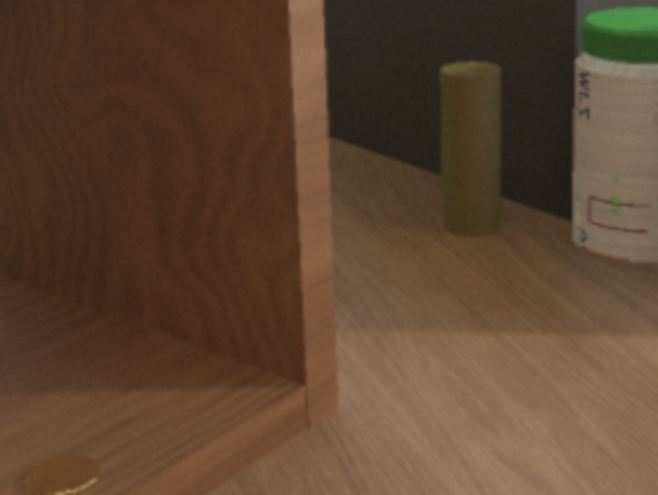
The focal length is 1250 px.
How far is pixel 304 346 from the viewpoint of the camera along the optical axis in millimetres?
451

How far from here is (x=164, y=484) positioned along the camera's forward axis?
0.41m

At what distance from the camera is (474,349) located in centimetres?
51.8

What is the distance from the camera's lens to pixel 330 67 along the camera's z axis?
0.78m

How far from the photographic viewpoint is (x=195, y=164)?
45.8cm

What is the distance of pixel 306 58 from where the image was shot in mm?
418

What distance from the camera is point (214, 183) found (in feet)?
1.49

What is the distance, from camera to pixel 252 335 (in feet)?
1.53

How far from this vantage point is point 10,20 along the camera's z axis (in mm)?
502
